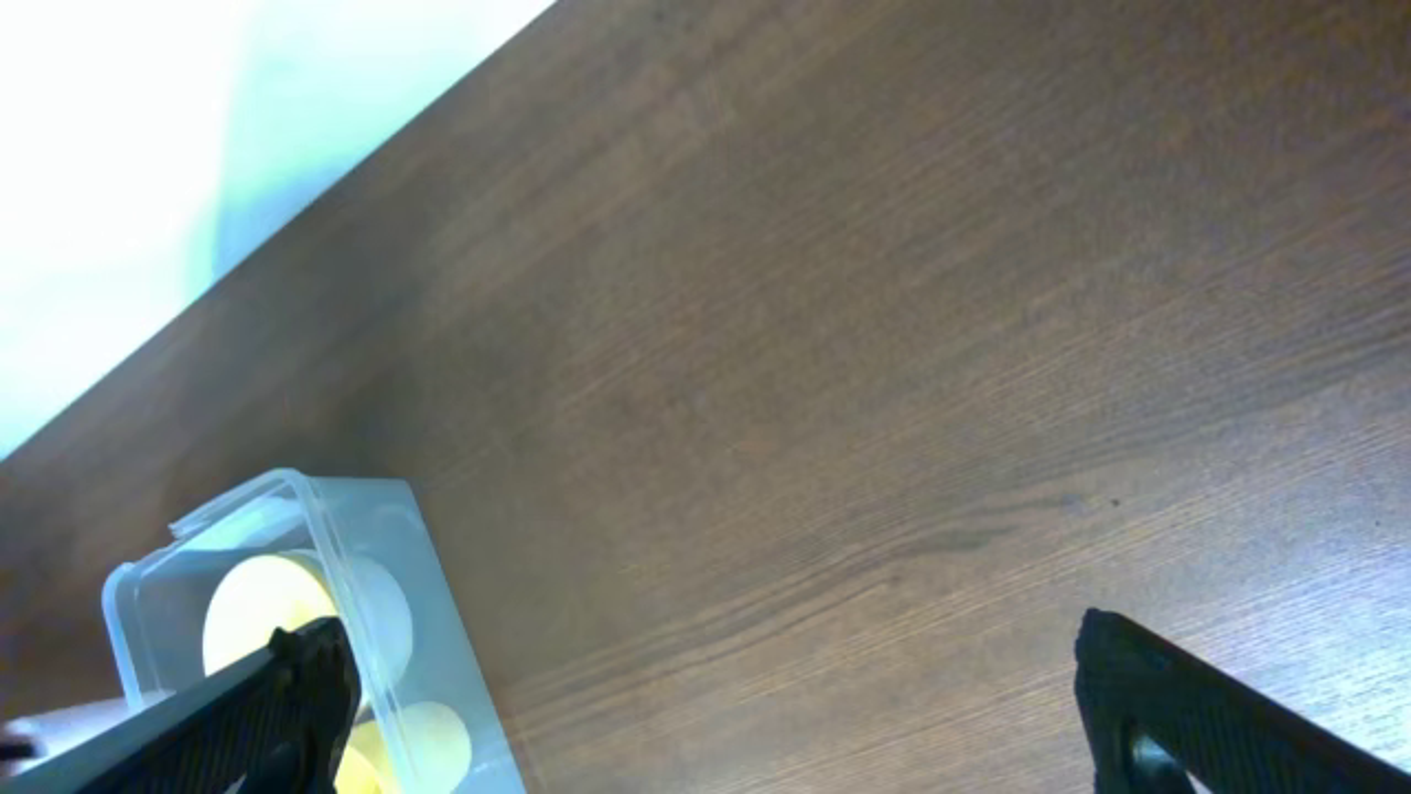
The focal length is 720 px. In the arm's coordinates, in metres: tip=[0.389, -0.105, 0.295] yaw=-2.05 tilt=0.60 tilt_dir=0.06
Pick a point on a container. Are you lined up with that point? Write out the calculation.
Container: pixel (345, 526)
Where the gripper would land if lowered vertically: (894, 503)
Error right in the image ≈ -0.303 m
Error up in the image ≈ -0.018 m
Image right, in the arm's axes = (cos(yaw), sin(yaw)) = (cos(-2.05), sin(-2.05)) = (-0.461, -0.887)
Image up, in the arm's axes = (-sin(yaw), cos(yaw)) = (0.887, -0.461)
Move = error right × image right + error up × image up = -0.303 × (-0.461, -0.887) + (-0.018) × (0.887, -0.461) = (0.124, 0.277) m
Goal = tip + move = (0.389, -0.105) + (0.124, 0.277) = (0.513, 0.172) m
Length of the move = √(0.124² + 0.277²) = 0.303 m
Lined up (within 0.02 m)? 0.303 ≥ 0.02, so no
